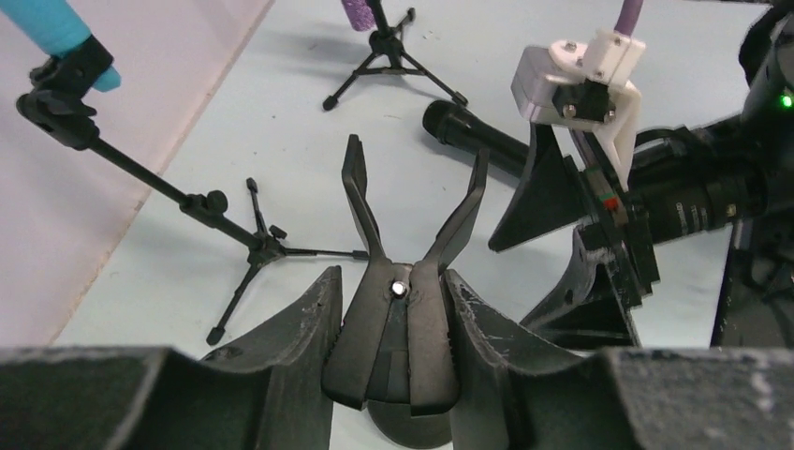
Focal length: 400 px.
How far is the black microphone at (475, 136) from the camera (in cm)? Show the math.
Real size ≈ 3.6 cm
Edges: (469, 152), (482, 122)
Size in the image = √((482 − 469)² + (152 − 122)²) = 33 px
Depth = focal length × real size ÷ size in the image = 400 × 3.6 ÷ 33 = 43.6 cm
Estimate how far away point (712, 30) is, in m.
0.46
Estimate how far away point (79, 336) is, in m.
0.52
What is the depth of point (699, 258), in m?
0.38
